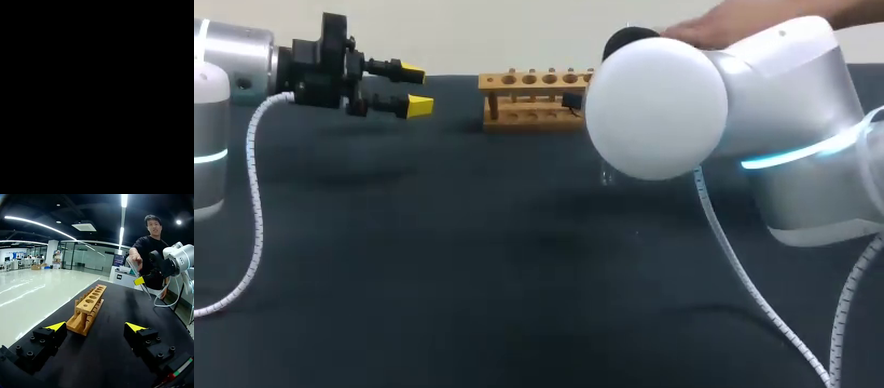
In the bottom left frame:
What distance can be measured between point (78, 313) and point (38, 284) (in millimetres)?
3310

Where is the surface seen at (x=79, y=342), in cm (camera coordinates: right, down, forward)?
(-4.6, 13.0, 18.6)

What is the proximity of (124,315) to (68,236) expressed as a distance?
5909mm

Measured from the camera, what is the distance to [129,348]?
0.585 feet

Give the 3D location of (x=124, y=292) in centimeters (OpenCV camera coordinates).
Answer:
(23.3, 1.1, 69.2)

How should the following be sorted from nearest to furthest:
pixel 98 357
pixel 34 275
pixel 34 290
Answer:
pixel 98 357 → pixel 34 290 → pixel 34 275

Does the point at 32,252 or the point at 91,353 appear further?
the point at 32,252

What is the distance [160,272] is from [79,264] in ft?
20.339

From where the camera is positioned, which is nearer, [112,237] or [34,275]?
[34,275]

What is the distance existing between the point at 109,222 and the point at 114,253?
2.648 meters

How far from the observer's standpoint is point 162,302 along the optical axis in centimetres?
60.9

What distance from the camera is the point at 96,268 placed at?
5.919 m

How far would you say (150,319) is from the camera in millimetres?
326

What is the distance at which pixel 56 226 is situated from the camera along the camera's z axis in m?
3.141

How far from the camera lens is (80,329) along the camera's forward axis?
216 millimetres

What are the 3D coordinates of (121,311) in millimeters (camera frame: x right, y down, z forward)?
(110, 95, 371)

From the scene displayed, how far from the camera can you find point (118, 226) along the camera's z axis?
2.974m

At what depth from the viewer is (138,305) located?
470 mm

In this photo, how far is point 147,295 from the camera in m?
0.727

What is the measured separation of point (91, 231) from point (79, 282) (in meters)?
3.033

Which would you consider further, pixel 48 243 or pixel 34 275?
pixel 48 243

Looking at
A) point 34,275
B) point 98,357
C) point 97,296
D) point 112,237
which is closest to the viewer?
point 98,357

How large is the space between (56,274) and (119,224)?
4111 millimetres
